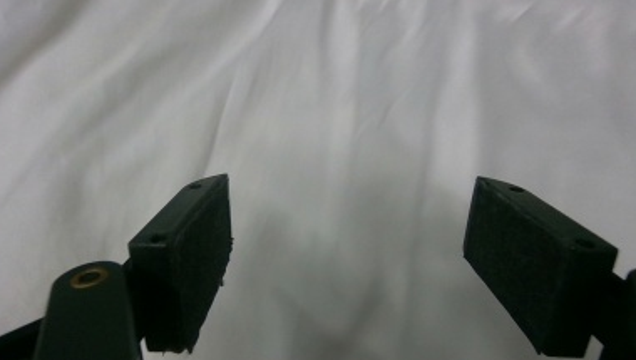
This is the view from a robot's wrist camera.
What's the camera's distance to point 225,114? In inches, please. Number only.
7.9
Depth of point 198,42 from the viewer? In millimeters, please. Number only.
228
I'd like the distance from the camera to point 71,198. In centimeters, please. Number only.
18.0
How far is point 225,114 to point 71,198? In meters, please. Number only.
0.088
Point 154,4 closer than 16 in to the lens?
Yes.
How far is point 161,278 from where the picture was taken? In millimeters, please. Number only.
68
